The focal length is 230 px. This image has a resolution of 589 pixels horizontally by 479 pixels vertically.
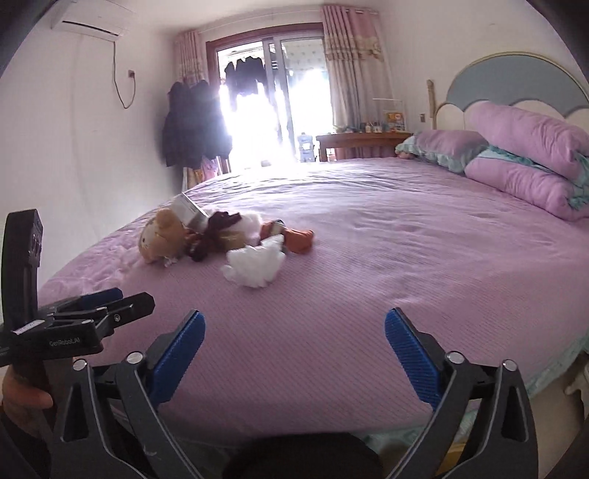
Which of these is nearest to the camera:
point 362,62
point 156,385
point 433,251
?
point 156,385

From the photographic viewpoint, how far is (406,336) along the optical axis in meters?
0.083

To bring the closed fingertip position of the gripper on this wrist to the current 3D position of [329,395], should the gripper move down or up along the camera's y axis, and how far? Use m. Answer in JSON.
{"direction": "down", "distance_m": 0.075}

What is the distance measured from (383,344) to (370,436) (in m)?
0.084

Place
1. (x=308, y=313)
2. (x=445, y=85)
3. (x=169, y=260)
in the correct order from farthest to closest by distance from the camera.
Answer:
1. (x=445, y=85)
2. (x=169, y=260)
3. (x=308, y=313)

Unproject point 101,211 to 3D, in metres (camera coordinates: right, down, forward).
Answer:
(-1.422, -0.268, 1.213)

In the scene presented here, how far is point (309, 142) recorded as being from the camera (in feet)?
7.294

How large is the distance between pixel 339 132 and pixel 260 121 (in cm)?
107.9

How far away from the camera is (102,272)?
1.144ft

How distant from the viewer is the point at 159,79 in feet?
5.249

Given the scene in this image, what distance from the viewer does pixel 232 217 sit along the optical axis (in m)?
0.371

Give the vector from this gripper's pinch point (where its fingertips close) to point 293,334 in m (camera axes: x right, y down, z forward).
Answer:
(0.000, 0.042, 0.067)

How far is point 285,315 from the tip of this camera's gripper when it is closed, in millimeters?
95

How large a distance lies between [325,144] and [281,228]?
6.577ft

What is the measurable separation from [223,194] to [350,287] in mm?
737

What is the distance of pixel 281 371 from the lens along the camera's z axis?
0.533 feet

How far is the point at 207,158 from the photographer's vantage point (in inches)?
88.34

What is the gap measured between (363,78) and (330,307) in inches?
109.63

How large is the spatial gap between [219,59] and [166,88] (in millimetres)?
1101

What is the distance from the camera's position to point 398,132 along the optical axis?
1.946m

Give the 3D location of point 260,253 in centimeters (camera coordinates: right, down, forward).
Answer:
(-3.6, 0.7, 25.6)

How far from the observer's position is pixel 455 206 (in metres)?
0.452

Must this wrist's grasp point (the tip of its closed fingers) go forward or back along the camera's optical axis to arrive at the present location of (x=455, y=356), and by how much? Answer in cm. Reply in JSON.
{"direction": "back", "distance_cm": 7.0}

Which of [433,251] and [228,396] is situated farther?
[433,251]

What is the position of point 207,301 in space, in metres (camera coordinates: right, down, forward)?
(-0.100, 0.063, 0.248)

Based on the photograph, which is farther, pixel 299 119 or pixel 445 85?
pixel 299 119

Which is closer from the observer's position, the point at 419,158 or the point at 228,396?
the point at 228,396
